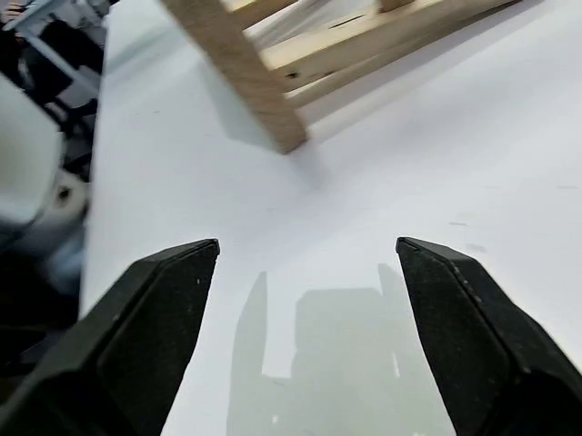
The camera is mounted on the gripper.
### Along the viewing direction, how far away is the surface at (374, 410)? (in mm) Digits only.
108

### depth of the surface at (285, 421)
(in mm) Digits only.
118

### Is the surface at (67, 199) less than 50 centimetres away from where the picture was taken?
yes

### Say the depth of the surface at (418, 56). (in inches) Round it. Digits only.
8

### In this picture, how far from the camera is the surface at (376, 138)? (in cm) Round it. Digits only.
18

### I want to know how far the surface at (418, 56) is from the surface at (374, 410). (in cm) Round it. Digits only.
23

